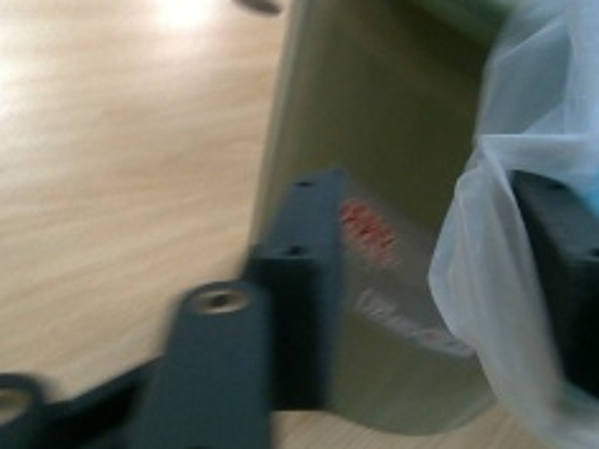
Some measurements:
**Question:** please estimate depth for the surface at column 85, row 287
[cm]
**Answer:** It's 27.6cm away.

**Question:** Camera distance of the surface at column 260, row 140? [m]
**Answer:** The camera is 0.398m from the surface at column 260, row 140.

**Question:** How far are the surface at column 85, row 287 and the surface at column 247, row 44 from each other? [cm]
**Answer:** Roughly 29.7cm in a straight line.

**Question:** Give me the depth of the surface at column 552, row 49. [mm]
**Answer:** Around 102mm.

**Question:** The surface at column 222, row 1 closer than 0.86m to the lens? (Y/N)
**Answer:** Y

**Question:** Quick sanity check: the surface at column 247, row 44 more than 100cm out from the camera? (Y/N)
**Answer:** N

